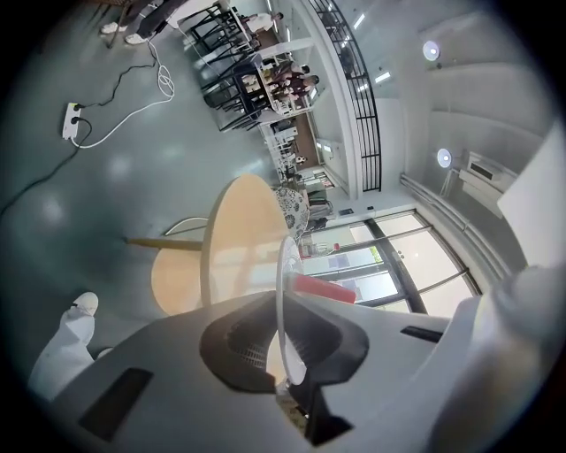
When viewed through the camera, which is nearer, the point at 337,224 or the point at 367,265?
the point at 367,265

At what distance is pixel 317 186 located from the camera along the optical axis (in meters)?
4.763

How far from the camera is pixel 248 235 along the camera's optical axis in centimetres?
24.1

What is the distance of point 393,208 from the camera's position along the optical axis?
10.609 feet

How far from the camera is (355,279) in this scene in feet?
8.400

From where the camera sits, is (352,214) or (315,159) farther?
(315,159)

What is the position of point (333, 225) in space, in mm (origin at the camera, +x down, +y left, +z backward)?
(-20, -1561, -3765)

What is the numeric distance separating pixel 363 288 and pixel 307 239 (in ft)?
6.627

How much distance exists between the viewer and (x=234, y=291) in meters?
0.164

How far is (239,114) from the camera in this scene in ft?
6.736

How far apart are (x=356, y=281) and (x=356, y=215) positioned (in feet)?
6.211

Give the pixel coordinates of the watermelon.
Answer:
[323, 287]

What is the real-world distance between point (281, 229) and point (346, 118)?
167.81 inches

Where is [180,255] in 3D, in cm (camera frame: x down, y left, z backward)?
(12.4, 41.9, -47.8)

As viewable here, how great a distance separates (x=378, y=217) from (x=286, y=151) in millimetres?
4676

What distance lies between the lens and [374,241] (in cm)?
297.5

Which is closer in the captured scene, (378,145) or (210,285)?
(210,285)

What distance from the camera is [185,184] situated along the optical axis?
85.3cm

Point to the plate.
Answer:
[281, 293]
